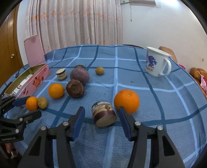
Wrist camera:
how wide the small round fruit seen at (99, 70) is? In m, please.
=> 0.028
Can you tell how far the white mug seen at (157, 63) is from the camera? In m, please.
=> 0.210
How far away from the viewer does the small round fruit seen at (99, 70) sit? In m, please.
=> 0.237
Work out how far the blue checked tablecloth seen at (123, 148) is from the camera's viewpoint. In m, please.
=> 0.086
What distance is the orange seen at (126, 101) from the camera at? In m, please.
=> 0.119
